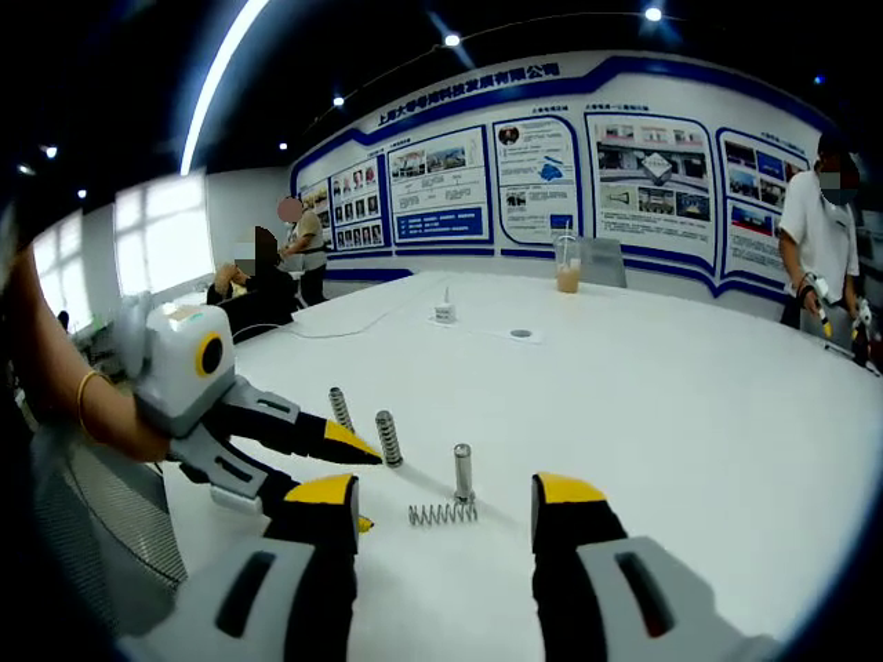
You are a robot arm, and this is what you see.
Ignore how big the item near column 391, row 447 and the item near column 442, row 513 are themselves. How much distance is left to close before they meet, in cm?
5.4
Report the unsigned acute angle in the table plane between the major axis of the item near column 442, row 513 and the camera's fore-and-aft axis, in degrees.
87
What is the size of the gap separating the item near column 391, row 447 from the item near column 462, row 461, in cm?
6.5
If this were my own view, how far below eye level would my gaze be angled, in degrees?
20
